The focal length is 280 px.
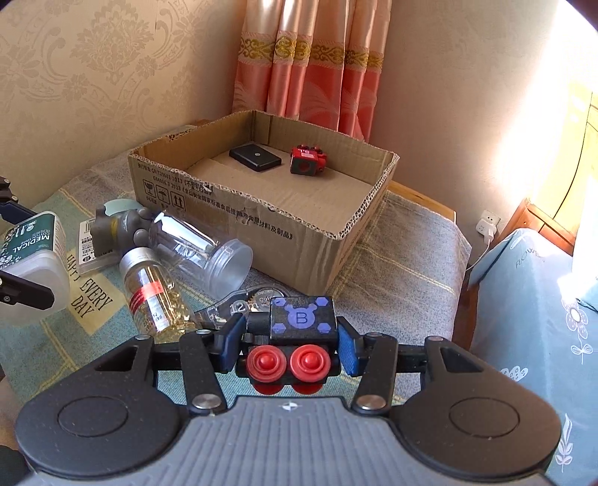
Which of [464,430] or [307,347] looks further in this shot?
[307,347]

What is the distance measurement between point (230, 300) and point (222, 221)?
70 millimetres

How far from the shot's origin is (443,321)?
0.251 meters

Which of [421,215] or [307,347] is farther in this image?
[421,215]

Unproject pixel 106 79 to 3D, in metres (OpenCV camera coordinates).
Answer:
(-0.305, -0.294, 0.318)

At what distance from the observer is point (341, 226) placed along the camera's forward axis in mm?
311

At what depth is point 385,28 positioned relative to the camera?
65.3cm

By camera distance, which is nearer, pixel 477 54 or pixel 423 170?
pixel 477 54

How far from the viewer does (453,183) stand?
3.140 ft

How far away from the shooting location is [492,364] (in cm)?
52.7

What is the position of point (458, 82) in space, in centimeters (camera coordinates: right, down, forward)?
(61.1, -62.7, 72.1)

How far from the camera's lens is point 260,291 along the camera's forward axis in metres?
0.240

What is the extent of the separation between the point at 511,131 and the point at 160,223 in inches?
45.24

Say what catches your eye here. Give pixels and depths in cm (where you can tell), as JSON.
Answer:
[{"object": "packet", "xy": [88, 247]}, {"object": "black toy block", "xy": [299, 329], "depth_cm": 12.3}, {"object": "clear plastic jar", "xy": [202, 254]}, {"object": "red toy", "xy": [307, 161], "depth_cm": 37.6}, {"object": "grey figurine", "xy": [120, 228], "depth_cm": 22.9}, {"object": "black case", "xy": [255, 157], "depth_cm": 38.9}]

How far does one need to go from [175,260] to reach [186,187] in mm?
68

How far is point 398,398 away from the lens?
0.629 ft

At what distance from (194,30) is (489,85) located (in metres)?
0.965

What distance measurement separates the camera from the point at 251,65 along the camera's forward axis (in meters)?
0.507
